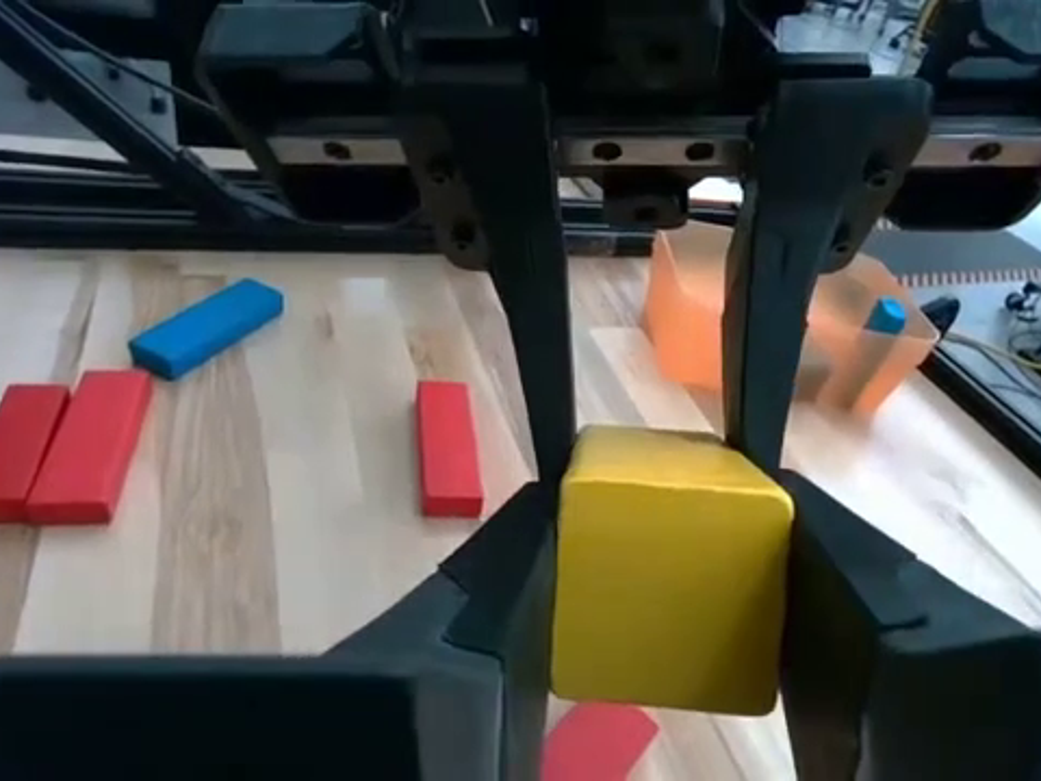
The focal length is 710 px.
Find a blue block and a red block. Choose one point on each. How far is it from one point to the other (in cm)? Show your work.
Blue block: pixel (217, 322), depth ≈ 40.3 cm
Red block: pixel (76, 489), depth ≈ 29.5 cm
Offset across the image ≈ 8.2 cm
Depth offset = 40.3 - 29.5 = 10.8 cm
Total distance = sqrt(offset across the image^2 + depth offset^2) = sqrt(8.2^2 + 10.8^2) = 13.6 cm
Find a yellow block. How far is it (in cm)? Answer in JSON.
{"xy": [675, 519], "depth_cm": 8.8}
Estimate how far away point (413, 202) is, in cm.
18.5
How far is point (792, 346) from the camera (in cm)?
12.8
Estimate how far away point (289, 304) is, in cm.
45.7
